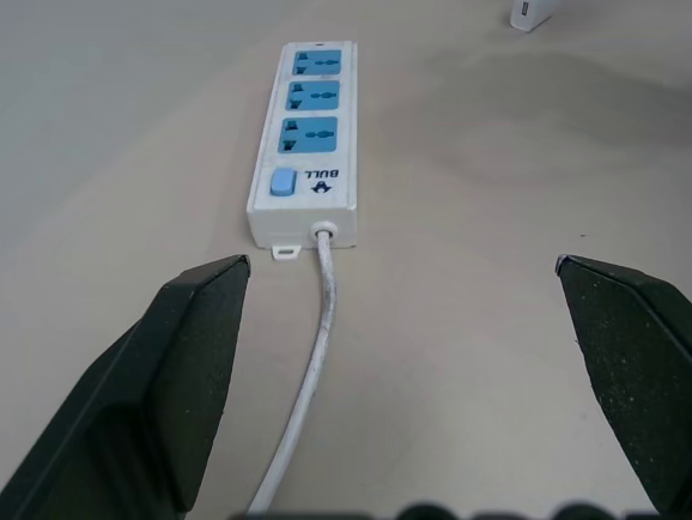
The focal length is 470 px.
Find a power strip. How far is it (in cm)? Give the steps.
Location: (302, 197)
Opposite edges: (260, 150), (356, 150)
Apparent span = 356 - 260 = 96 px
True span ~ 5.3 cm
Distance = focal length * true span / apparent span = 470 * 5.3 / 96 = 25.9 cm
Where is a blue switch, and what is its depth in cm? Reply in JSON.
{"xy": [283, 179], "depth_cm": 24.1}
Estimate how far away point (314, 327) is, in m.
0.226
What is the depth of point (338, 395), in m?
0.204
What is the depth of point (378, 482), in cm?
18.2
